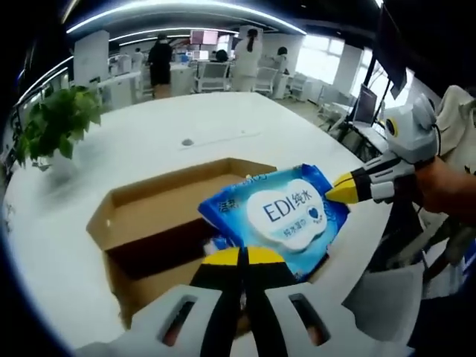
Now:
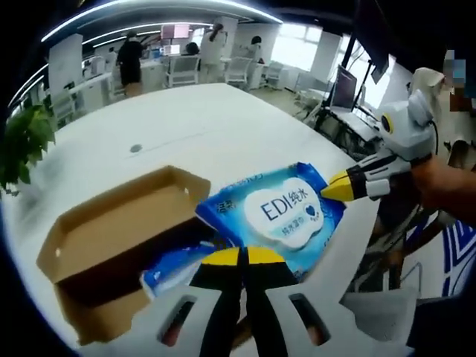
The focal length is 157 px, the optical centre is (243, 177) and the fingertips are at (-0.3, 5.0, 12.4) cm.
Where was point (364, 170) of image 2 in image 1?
[369, 173]
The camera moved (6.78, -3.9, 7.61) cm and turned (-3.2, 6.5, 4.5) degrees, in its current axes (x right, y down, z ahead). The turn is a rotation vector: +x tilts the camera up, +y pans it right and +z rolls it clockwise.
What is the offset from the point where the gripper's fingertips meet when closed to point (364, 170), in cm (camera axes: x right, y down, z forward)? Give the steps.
Same point in image 1: (369, 173)
Lens distortion: too large to triangulate
Depth: about 16.6 cm
Right of the camera: about 16.4 cm
Down from the camera: about -0.9 cm
From the fingertips = (right, down, depth) - fingertips = (16.4, -0.9, 16.6) - (-0.3, 5.0, 12.4) = (16.7, -5.9, 4.2) cm
If I closed now, would that point be between the fingertips? no
